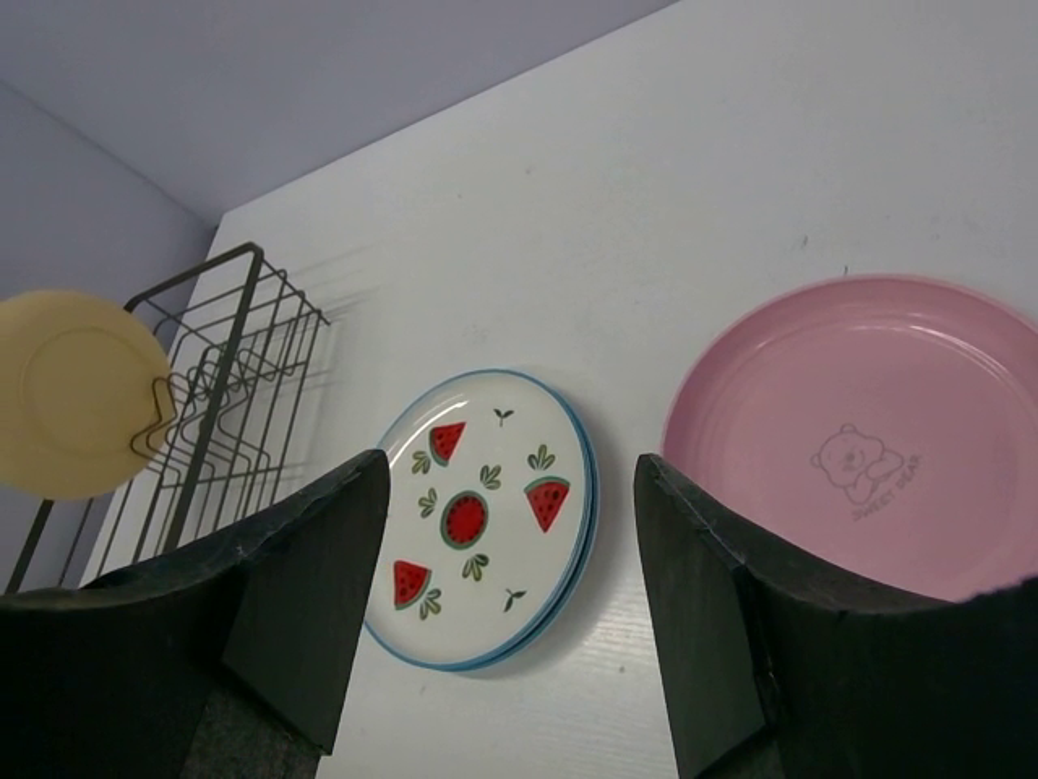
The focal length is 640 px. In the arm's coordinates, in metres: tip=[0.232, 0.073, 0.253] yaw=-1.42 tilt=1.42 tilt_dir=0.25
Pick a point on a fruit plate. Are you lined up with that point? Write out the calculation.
Fruit plate: at (492, 461)
Going straight down, the gripper lands at: (784, 618)
Offset right in the picture ≈ -0.180 m
Offset up in the picture ≈ 0.122 m
Picture right, in the arm's axes = (cos(yaw), sin(yaw)) = (cos(-1.42), sin(-1.42)) = (0.150, -0.989)
Picture up, in the arm's axes = (-sin(yaw), cos(yaw)) = (0.989, 0.150)
Move = offset right · picture right + offset up · picture up = -0.180 · (0.150, -0.989) + 0.122 · (0.989, 0.150) = (0.094, 0.196) m
New position = tip + move = (0.232, 0.073) + (0.094, 0.196) = (0.326, 0.269) m
Distance to move = √(0.094² + 0.196²) = 0.217 m
Lined up (within 0.02 m)? 0.217 ≥ 0.02, so no
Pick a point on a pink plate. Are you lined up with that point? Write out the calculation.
Pink plate: at (860, 417)
Going straight down, the gripper lands at: (784, 618)
Offset right in the picture ≈ 0.058 m
Offset up in the picture ≈ 0.096 m
Picture right, in the arm's axes = (cos(yaw), sin(yaw)) = (cos(-1.42), sin(-1.42)) = (0.150, -0.989)
Picture up, in the arm's axes = (-sin(yaw), cos(yaw)) = (0.989, 0.150)
Move = offset right · picture right + offset up · picture up = 0.058 · (0.150, -0.989) + 0.096 · (0.989, 0.150) = (0.104, -0.043) m
New position = tip + move = (0.232, 0.073) + (0.104, -0.043) = (0.336, 0.030) m
Distance to move = √(0.104² + (-0.043)²) = 0.113 m
Lined up (within 0.02 m)? 0.113 ≥ 0.02, so no
